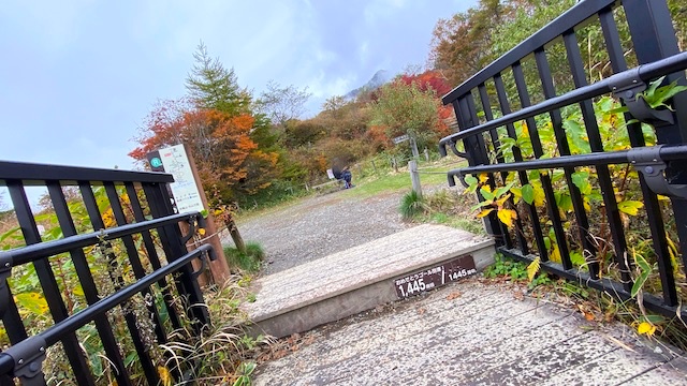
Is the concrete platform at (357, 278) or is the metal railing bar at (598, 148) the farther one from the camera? the concrete platform
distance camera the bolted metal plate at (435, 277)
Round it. 2.6m
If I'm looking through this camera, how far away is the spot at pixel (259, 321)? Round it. 2.5m
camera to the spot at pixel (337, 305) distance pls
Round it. 2.5m
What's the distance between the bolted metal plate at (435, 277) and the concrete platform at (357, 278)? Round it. 0.5m
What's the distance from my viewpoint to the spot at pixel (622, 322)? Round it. 1.8m
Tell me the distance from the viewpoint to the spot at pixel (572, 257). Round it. 2.1m
